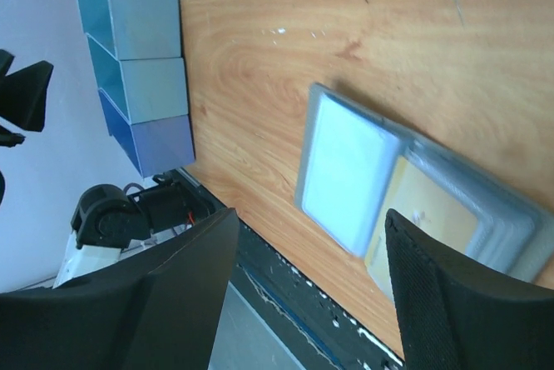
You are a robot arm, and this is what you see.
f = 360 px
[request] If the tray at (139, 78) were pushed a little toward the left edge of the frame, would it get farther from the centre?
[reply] yes
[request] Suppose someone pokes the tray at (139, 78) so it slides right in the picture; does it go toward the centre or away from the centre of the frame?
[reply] toward the centre
